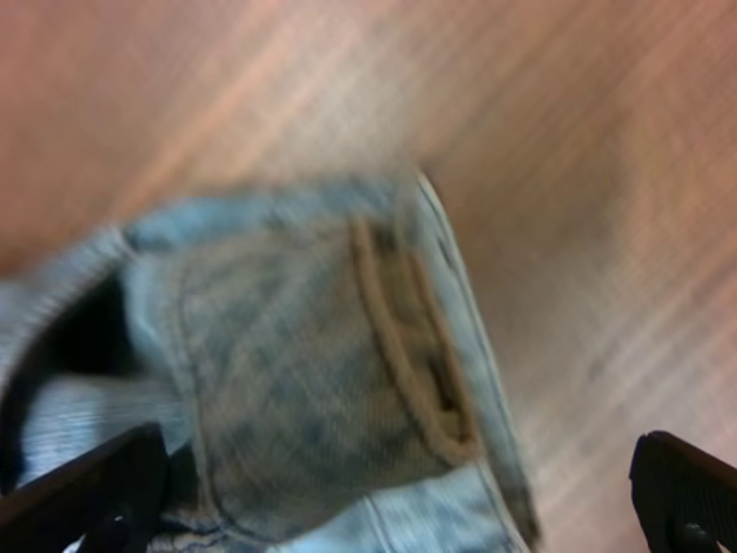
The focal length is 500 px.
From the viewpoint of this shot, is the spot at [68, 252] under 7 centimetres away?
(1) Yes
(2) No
2
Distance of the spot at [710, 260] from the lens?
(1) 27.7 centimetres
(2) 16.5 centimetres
2
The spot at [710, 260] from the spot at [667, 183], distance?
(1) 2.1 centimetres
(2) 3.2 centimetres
2
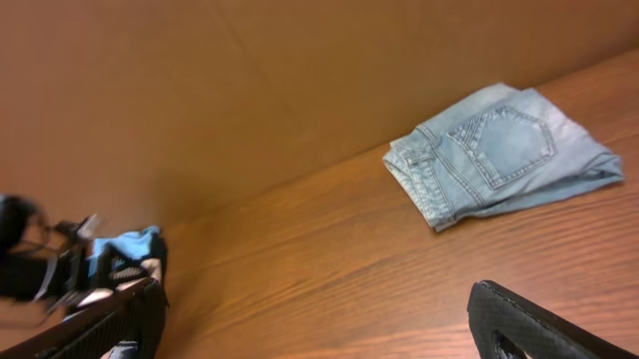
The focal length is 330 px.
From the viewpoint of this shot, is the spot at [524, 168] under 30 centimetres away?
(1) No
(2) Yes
1
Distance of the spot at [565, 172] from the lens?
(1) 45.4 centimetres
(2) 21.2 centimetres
1
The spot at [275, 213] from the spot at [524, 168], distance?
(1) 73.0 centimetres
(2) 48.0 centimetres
2
